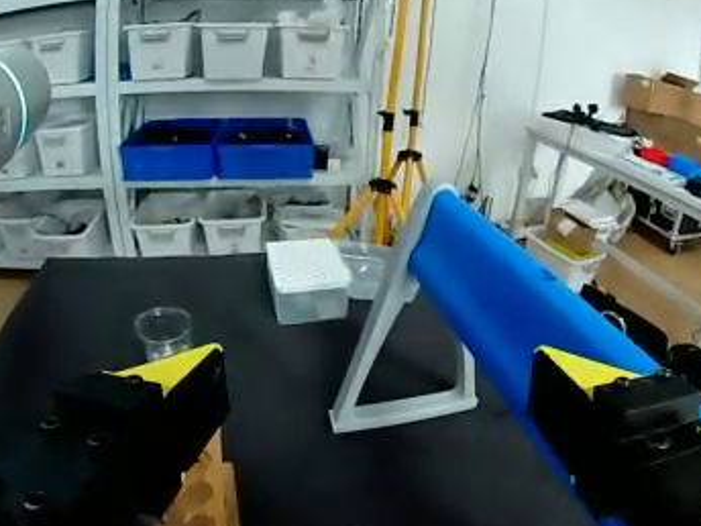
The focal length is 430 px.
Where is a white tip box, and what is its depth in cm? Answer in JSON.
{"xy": [306, 278], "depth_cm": 57.1}
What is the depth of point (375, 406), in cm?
42.6
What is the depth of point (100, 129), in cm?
154.4
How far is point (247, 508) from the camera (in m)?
0.298
